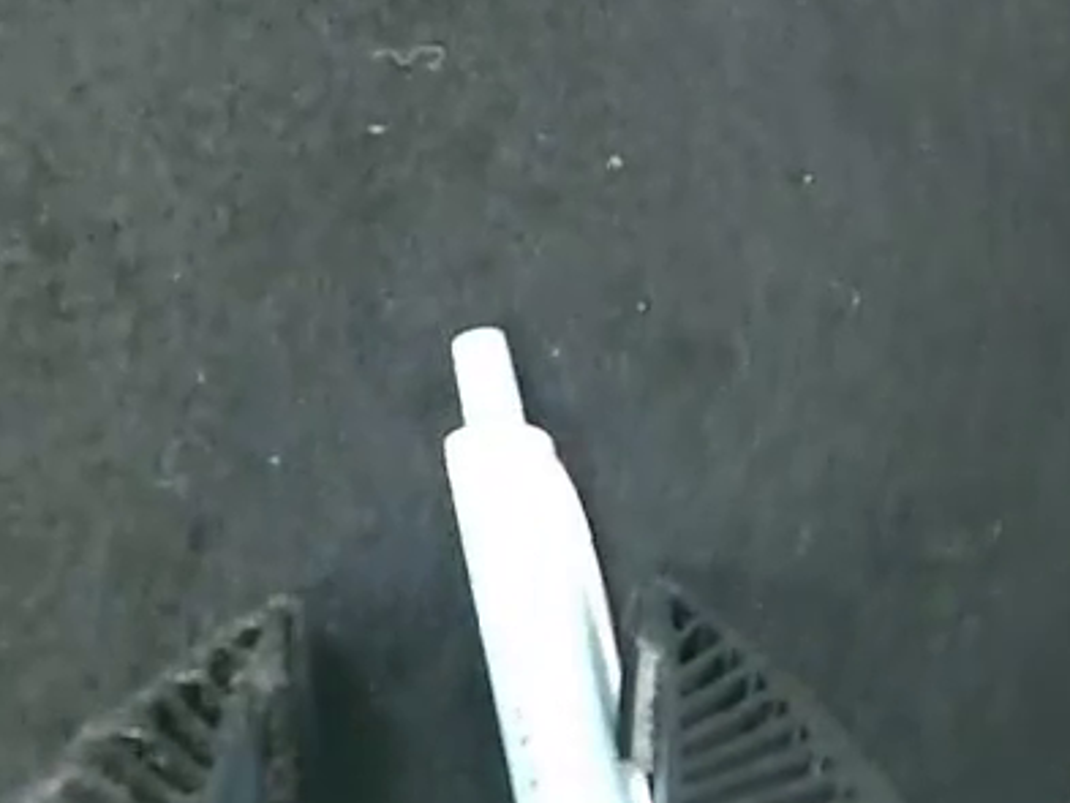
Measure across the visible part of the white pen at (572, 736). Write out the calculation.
Real size: about 1.2 cm
Edges: (505, 750), (617, 727)
Size in the image = sqrt((617 - 505)^2 + (750 - 727)^2) = 114 px
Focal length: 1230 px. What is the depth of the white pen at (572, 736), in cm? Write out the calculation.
Depth = focal length * real size / size in the image = 1230 * 1.2 / 114 = 12.9 cm
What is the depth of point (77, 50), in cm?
13.2
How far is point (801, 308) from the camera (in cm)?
13.5
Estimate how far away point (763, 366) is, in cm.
13.4
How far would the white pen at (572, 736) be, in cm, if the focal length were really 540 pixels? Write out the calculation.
Depth = focal length * real size / size in the image = 540 * 1.2 / 114 = 5.7 cm
